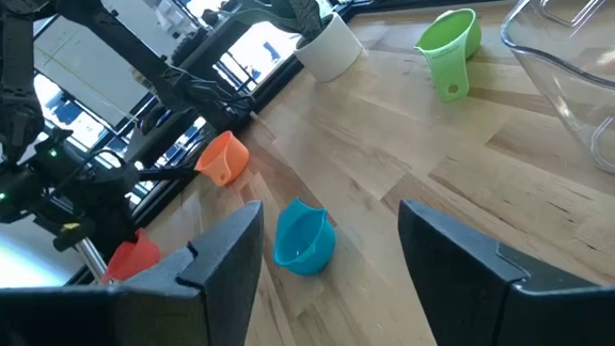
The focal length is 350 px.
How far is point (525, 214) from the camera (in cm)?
22.4
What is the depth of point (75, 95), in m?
3.234
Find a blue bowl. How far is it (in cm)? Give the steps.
Pixel: (303, 230)
Opposite edges: (300, 273), (310, 207)
Apparent size = √((310 − 300)² + (273 − 207)²) = 67 px
Actual size ≈ 6.3 cm
Depth = focal length × actual size / apparent size = 350 × 6.3 / 67 = 32.9 cm
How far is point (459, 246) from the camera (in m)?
0.073
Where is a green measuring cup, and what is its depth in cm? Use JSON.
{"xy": [448, 53], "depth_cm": 34.3}
